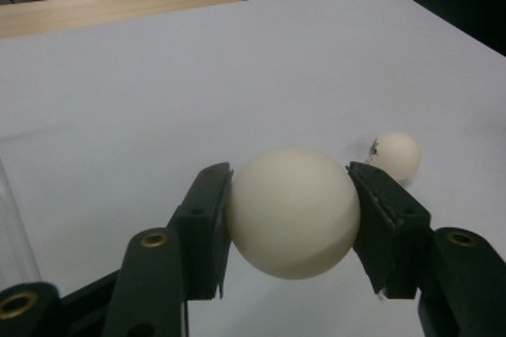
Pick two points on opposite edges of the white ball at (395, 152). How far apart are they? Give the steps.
Physical size ≈ 3.8 cm
Endpoints: (374, 140), (418, 167)
Size in the image = √((418 − 374)² + (167 − 140)²) = 52 px
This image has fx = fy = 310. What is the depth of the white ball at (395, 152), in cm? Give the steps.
Depth = focal length × physical size ÷ size in the image = 310 × 3.8 ÷ 52 = 22.7 cm
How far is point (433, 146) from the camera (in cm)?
29.5
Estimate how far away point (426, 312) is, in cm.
6.7
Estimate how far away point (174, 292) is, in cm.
5.4
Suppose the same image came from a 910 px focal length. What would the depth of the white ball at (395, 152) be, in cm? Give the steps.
Depth = focal length × physical size ÷ size in the image = 910 × 3.8 ÷ 52 = 66.5 cm
